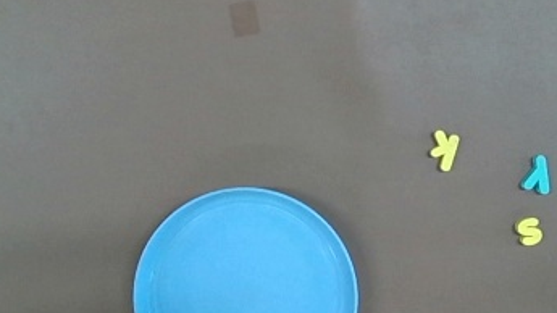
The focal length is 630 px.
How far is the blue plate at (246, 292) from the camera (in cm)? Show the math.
True span ≈ 19.7 cm
Edge pixels: (134, 297), (357, 297)
Span in the image = 357 - 134 = 223 px
Depth = focal length × true span / span in the image = 630 × 19.7 / 223 = 55.7 cm
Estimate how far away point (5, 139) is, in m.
0.566
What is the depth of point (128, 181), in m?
0.567
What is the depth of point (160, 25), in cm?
55.7
